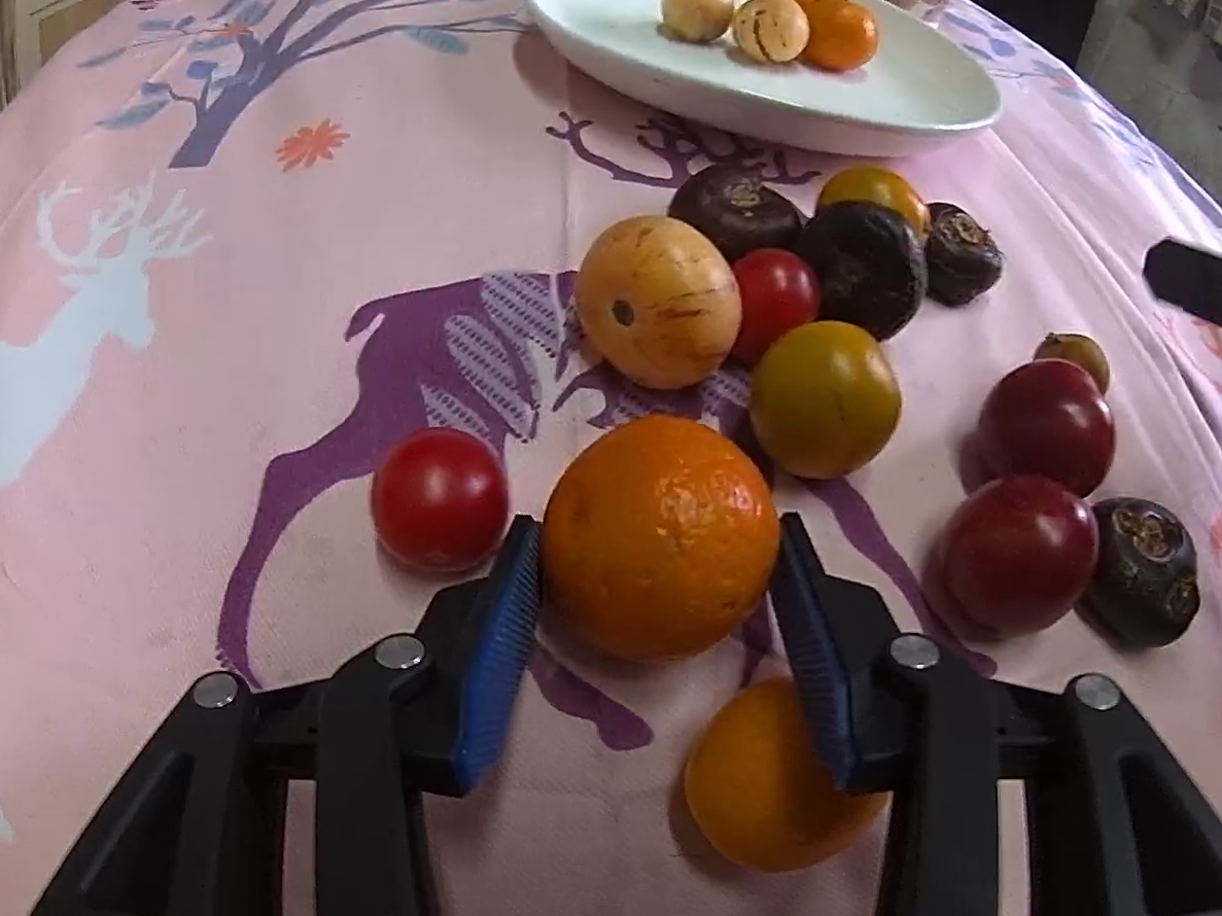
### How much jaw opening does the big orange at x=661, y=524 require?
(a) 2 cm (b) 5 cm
b

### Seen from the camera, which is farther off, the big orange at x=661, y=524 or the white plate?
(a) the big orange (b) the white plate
b

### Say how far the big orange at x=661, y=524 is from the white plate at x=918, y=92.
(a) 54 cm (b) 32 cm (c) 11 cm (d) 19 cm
b

